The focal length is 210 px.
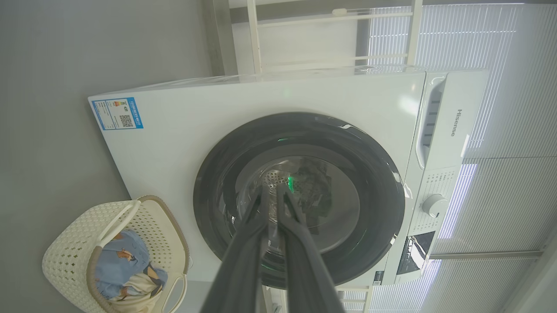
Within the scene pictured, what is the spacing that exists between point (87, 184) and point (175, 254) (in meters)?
0.288

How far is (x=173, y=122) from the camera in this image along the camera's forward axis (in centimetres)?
45.3

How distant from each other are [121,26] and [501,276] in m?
2.674

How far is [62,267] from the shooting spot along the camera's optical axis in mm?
351

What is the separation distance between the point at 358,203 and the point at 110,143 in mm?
588

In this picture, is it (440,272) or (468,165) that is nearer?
(468,165)

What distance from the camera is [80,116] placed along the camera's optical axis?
451 millimetres

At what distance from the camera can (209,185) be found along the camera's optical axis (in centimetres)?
47.4

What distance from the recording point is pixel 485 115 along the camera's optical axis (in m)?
1.126

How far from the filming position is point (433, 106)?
39.7cm

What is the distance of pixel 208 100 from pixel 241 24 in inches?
32.75

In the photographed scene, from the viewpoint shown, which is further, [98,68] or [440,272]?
[440,272]

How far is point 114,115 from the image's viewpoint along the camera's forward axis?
0.462 meters

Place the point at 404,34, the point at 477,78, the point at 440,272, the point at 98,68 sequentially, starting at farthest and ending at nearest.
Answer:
the point at 440,272
the point at 404,34
the point at 98,68
the point at 477,78

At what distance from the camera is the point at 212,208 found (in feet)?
1.644

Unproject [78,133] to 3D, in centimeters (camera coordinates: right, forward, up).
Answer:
(-41.7, 44.6, 3.8)

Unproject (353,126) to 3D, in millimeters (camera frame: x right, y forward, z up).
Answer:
(140, 398, 46)

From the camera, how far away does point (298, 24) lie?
103.3 centimetres

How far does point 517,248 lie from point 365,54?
1744mm

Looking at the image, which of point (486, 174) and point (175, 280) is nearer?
point (175, 280)

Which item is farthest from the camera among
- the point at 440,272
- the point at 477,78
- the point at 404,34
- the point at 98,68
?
the point at 440,272

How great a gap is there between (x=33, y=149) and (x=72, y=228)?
0.165 m

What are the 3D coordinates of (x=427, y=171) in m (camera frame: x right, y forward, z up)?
(0.318, 0.453, -0.042)
